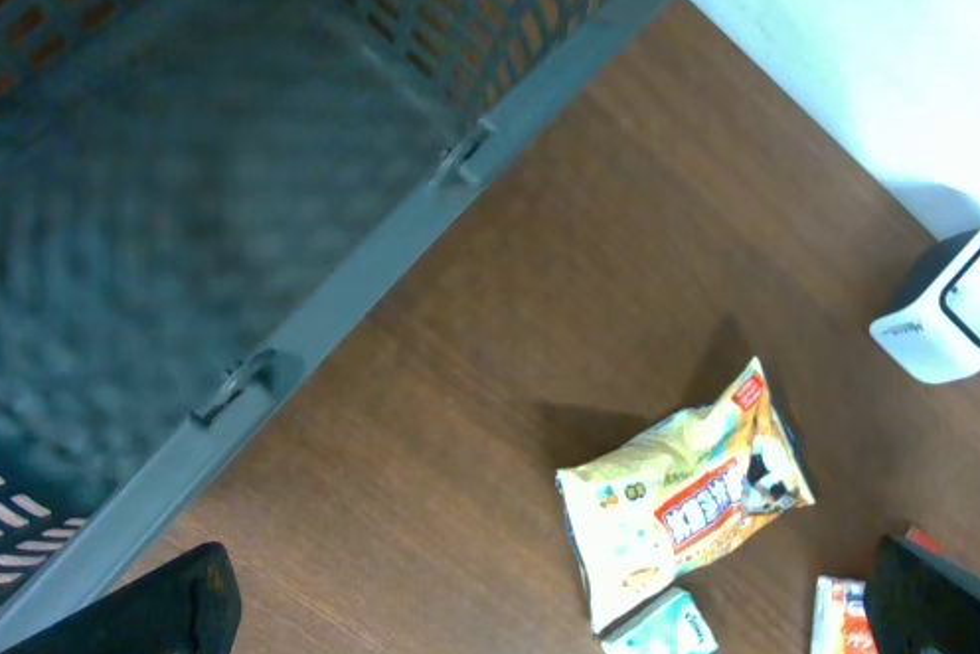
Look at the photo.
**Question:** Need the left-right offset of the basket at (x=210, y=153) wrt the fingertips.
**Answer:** 23.2 cm to the left, approximately.

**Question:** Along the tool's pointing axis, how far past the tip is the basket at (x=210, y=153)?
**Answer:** I'd say 36.7 cm.

